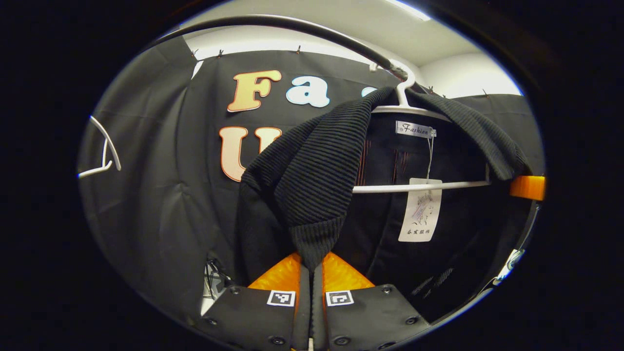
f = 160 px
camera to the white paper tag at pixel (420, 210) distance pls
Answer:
132 millimetres.
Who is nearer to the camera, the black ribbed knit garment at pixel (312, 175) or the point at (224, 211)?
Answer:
The black ribbed knit garment at pixel (312, 175).
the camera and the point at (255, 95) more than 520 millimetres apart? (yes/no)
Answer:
Yes.
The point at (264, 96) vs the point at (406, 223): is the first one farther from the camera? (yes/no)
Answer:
Yes.
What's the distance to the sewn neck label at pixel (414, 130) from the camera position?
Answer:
129 millimetres.
